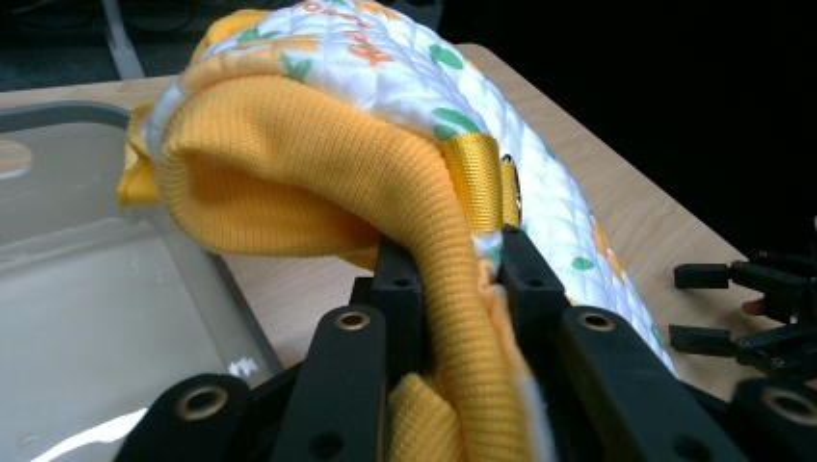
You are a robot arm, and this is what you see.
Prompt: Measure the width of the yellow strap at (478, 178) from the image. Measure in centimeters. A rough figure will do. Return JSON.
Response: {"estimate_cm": 1}

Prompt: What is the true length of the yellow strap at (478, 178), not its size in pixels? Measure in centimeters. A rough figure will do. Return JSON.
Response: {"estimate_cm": 2}

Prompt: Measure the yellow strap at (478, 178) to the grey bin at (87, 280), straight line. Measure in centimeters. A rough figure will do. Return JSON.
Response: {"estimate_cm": 26}

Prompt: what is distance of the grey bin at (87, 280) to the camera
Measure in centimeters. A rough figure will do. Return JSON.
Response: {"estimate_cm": 25}

